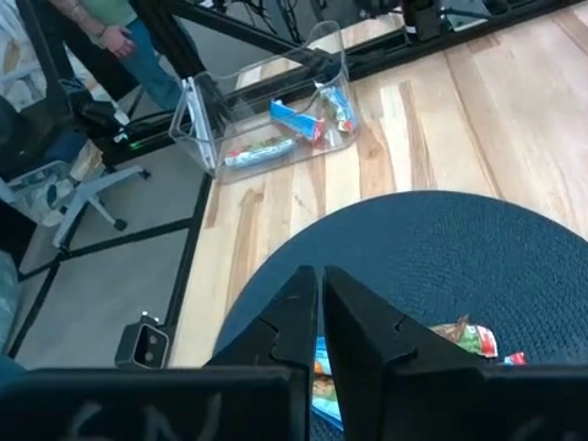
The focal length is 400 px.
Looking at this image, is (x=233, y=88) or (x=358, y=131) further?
(x=233, y=88)

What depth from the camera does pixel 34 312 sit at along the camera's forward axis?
2.008 meters

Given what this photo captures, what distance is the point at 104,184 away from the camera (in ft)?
7.667

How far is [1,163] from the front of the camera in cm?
182.3

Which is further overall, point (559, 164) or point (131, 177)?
point (131, 177)

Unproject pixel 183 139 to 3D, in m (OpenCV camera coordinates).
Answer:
(-0.158, -0.116, 0.563)

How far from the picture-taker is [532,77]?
485mm

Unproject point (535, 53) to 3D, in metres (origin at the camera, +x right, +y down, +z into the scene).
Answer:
(0.309, -0.213, 0.508)

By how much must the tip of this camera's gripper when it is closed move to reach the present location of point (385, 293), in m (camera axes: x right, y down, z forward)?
(0.079, 0.052, 0.277)

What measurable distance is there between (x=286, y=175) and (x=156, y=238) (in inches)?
62.29

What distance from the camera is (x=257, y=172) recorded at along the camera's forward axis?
58.9 centimetres

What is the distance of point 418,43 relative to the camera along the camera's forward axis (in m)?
0.596

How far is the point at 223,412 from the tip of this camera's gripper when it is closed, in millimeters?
77

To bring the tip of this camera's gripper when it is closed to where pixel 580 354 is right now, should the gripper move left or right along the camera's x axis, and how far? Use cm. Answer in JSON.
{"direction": "right", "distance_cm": 20.0}

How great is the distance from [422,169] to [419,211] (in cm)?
6.3

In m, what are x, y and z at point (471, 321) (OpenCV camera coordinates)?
(0.149, 0.085, 0.338)

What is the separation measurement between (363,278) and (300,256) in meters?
0.081

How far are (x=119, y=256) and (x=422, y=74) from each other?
1834mm

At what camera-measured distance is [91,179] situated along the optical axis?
2331 millimetres

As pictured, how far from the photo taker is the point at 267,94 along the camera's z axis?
69.4cm

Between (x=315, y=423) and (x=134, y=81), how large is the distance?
3.516m

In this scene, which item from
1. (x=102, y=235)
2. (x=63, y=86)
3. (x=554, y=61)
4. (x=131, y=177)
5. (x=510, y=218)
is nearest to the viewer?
(x=510, y=218)

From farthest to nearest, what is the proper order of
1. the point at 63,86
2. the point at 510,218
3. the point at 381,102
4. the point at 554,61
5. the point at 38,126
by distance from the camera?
1. the point at 38,126
2. the point at 63,86
3. the point at 381,102
4. the point at 554,61
5. the point at 510,218

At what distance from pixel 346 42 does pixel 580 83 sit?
15.25 inches

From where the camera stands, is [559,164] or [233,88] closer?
[559,164]

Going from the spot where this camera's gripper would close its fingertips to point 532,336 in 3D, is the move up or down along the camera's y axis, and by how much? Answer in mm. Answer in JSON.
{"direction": "down", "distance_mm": 73}

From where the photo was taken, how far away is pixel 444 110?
1.680 feet
